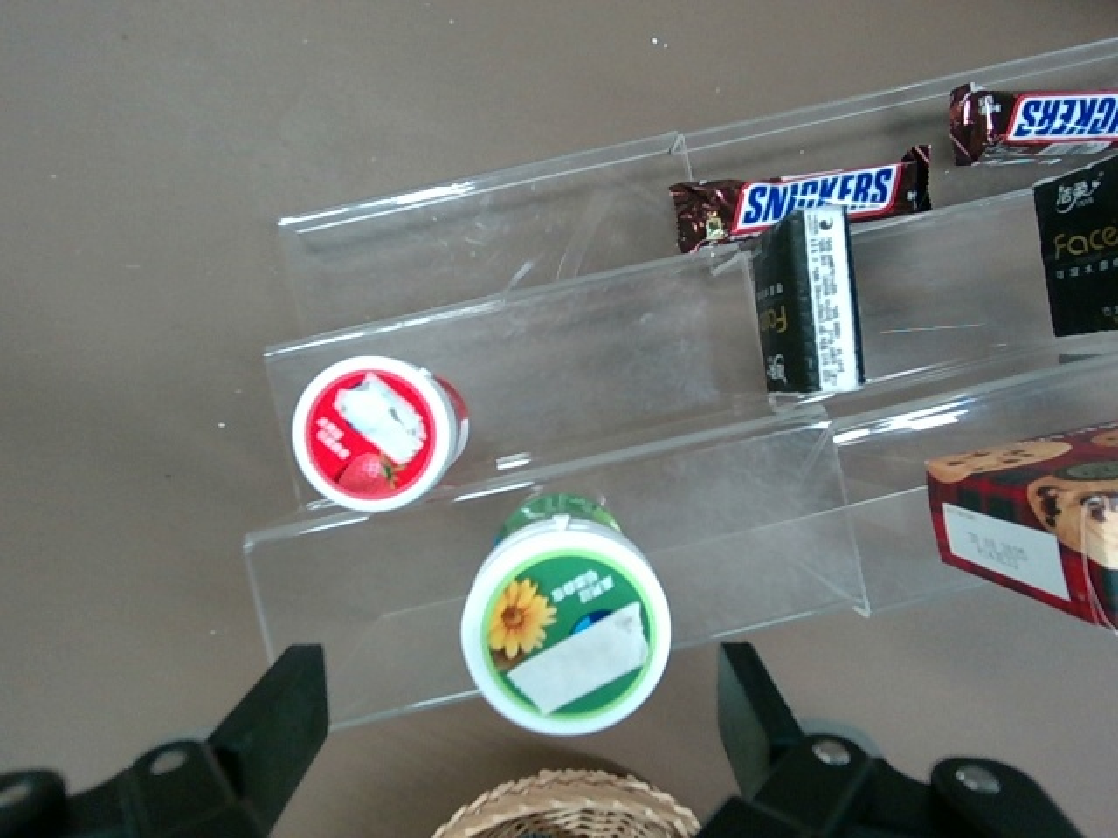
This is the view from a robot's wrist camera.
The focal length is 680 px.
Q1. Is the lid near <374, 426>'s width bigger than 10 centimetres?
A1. No.

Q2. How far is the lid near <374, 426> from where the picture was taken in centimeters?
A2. About 23.2 centimetres.

